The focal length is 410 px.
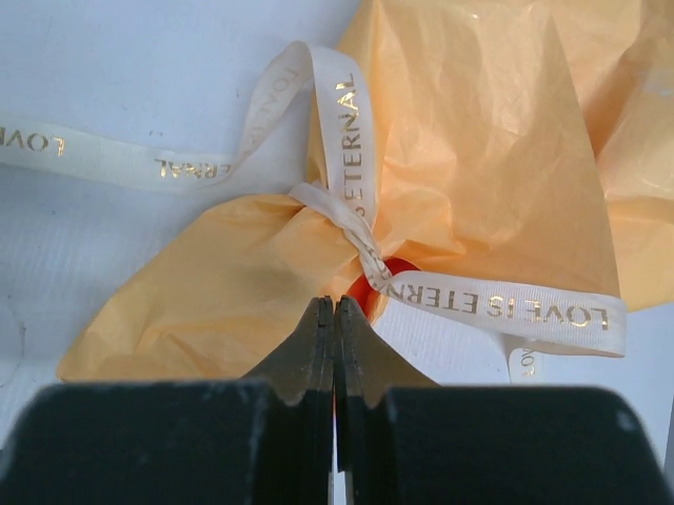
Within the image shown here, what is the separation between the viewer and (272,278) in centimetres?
20.1

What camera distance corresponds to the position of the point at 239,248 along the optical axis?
207mm

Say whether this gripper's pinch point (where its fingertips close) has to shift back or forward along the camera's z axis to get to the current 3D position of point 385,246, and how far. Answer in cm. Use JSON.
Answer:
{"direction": "forward", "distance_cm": 7.4}

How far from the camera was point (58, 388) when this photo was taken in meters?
0.034

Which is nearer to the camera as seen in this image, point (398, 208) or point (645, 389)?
point (398, 208)

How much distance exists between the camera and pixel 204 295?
20.2 cm

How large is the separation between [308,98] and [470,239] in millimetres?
133

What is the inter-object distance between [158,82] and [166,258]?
10.6cm

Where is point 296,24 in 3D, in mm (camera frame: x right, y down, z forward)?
(-26, -147, 257)

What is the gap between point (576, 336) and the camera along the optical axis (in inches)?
7.06

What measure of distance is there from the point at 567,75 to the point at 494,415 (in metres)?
0.218

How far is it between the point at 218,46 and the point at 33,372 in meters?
0.210

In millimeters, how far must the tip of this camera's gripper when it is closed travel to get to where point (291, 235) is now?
67

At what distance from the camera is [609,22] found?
18.9 centimetres

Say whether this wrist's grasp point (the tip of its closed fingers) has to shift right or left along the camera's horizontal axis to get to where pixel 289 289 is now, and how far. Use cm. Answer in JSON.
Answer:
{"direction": "left", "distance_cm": 2.2}

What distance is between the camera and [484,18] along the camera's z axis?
0.630 feet

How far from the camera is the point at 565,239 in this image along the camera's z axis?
20.6 cm

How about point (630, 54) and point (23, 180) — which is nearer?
point (630, 54)

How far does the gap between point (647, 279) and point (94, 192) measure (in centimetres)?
31.3

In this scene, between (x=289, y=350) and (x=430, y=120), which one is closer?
(x=289, y=350)

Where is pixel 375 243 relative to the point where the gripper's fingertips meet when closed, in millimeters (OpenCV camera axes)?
(20, -25, 59)

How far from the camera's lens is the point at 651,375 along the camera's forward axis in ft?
1.111

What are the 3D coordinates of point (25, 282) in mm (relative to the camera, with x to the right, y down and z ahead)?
(-165, 13, 215)

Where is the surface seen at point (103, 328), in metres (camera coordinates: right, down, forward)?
(-0.115, 0.035, 0.200)

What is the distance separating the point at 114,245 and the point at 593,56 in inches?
10.40

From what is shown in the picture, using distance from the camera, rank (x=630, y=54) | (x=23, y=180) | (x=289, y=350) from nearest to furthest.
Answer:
(x=289, y=350) < (x=630, y=54) < (x=23, y=180)

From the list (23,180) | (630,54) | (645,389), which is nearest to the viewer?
(630,54)
